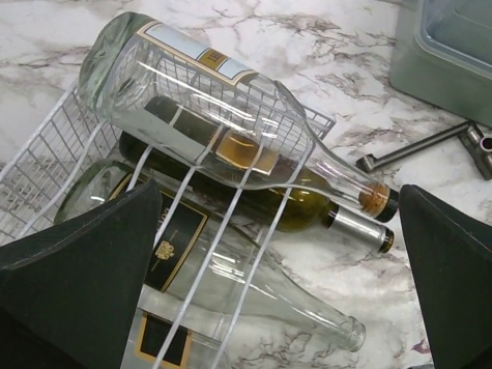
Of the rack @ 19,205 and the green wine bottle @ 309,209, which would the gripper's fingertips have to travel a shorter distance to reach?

The green wine bottle.

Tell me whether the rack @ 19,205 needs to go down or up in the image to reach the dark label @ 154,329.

Down.

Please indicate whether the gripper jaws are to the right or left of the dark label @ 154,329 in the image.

Right.

